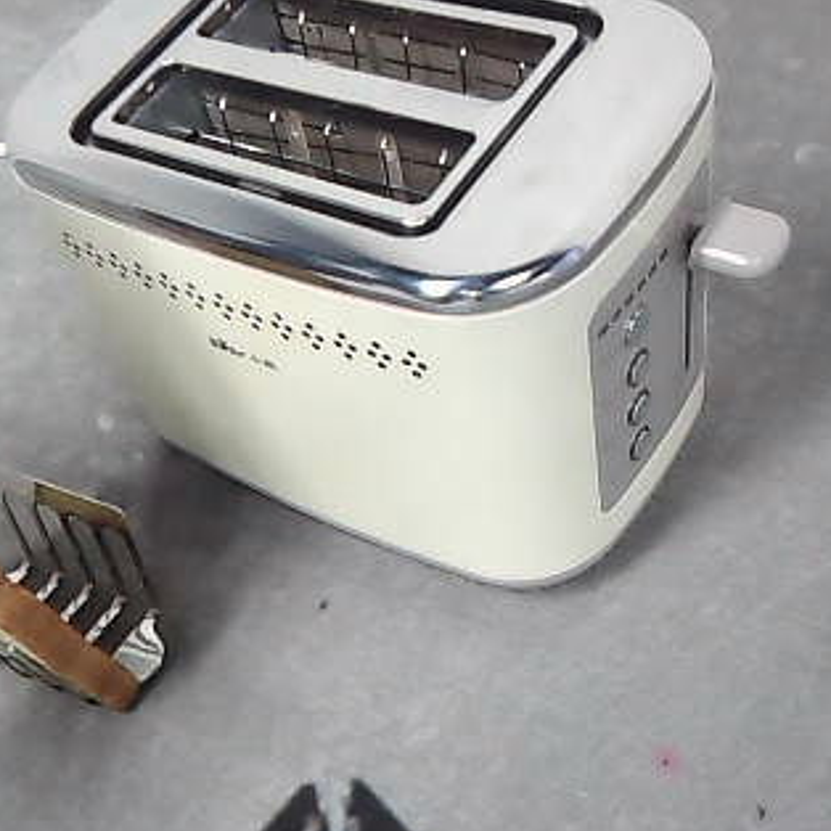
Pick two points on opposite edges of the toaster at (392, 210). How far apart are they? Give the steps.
Real size ≈ 28.1 cm
Edge pixels: (68, 38), (704, 376)
Size in pixels = sqrt((704 - 68)^2 + (376 - 38)^2) = 720 px
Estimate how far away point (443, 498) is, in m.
0.452
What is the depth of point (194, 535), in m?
0.562
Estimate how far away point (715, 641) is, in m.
0.474
